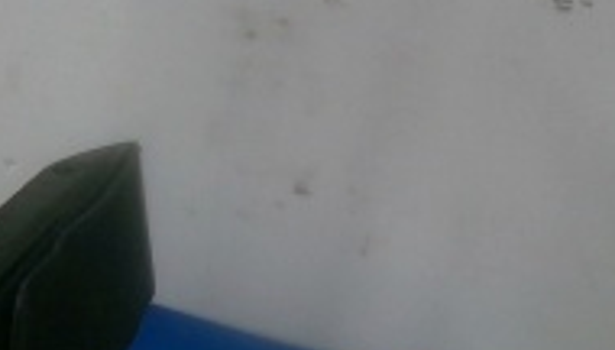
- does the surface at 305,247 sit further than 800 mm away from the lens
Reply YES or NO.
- NO
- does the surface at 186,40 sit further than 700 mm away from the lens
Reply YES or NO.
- NO
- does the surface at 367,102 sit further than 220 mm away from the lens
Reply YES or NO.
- YES
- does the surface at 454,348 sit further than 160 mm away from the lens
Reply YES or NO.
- YES
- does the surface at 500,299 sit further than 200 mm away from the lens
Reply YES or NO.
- YES
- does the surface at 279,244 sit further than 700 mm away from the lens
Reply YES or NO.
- NO
